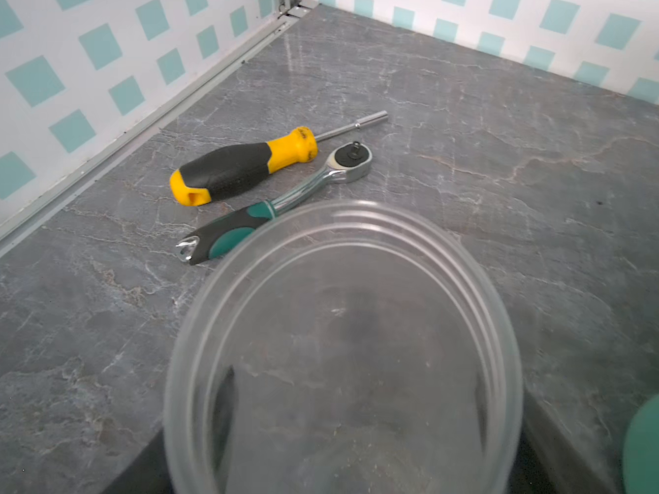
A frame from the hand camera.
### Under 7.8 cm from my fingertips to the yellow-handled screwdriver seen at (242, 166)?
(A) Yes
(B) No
(B) No

